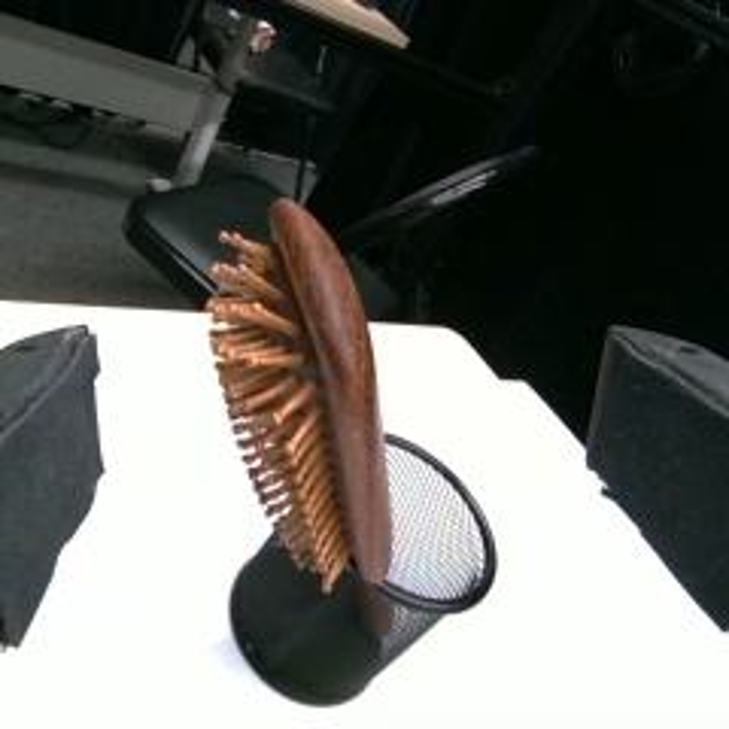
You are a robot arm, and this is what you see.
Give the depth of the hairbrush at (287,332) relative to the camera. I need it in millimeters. That's 168 mm.
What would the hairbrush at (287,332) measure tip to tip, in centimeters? 10.7 cm, roughly.
